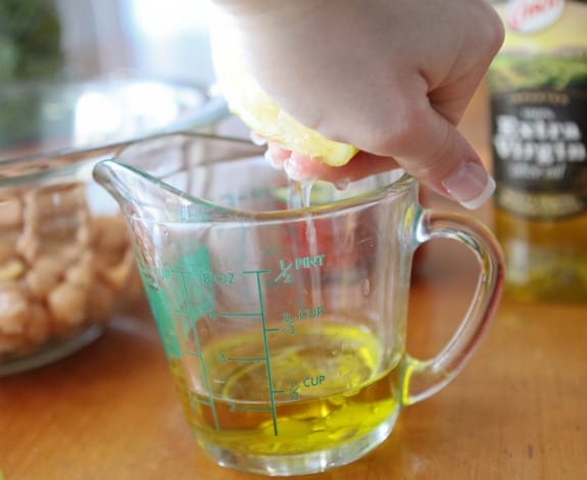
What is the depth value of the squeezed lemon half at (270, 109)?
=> From the viewpoint of this photo, the squeezed lemon half at (270, 109) is 0.343 m away.
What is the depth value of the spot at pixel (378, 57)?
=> From the viewpoint of this photo, the spot at pixel (378, 57) is 0.312 m away.
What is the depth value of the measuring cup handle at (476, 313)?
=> From the viewpoint of this photo, the measuring cup handle at (476, 313) is 0.389 m away.
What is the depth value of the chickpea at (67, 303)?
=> From the viewpoint of this photo, the chickpea at (67, 303) is 0.447 m away.
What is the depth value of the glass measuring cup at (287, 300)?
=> From the viewpoint of this photo, the glass measuring cup at (287, 300) is 0.369 m away.
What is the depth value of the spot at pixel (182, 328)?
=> From the viewpoint of this photo, the spot at pixel (182, 328) is 0.378 m away.
